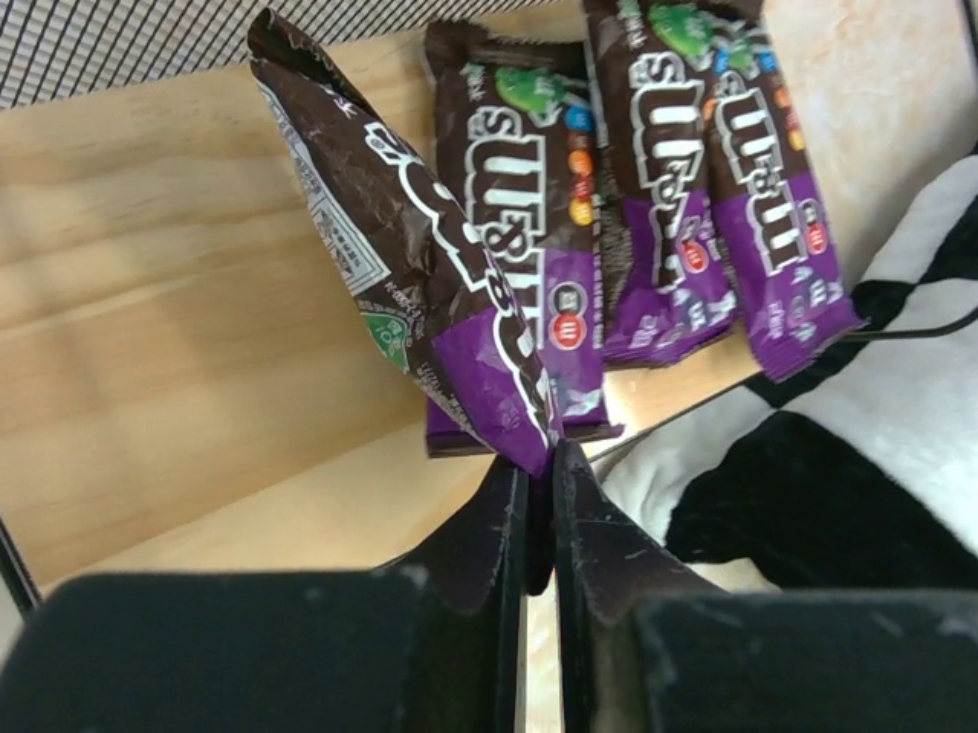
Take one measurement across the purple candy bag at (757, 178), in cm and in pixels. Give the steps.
Actual size: about 11.7 cm
Edges: (714, 41), (813, 357)
Size in pixels = sqrt((813 - 714)^2 + (357 - 41)^2) = 331 px
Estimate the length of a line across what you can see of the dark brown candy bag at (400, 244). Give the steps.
Actual size: about 2.6 cm
Edges: (345, 276), (462, 209)
Size in pixels = sqrt((462 - 345)^2 + (276 - 209)^2) = 135 px
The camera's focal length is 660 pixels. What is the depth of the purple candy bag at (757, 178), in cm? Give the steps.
Depth = focal length * actual size / size in pixels = 660 * 11.7 / 331 = 23.3 cm
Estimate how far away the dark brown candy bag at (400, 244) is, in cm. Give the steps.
Depth = focal length * actual size / size in pixels = 660 * 2.6 / 135 = 12.7 cm
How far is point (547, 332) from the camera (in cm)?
20.2
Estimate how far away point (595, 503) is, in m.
0.104
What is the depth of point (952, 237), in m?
0.451
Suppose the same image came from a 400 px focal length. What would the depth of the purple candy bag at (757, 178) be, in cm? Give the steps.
Depth = focal length * actual size / size in pixels = 400 * 11.7 / 331 = 14.1 cm
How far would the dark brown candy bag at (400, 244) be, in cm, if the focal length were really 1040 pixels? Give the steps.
Depth = focal length * actual size / size in pixels = 1040 * 2.6 / 135 = 20.0 cm
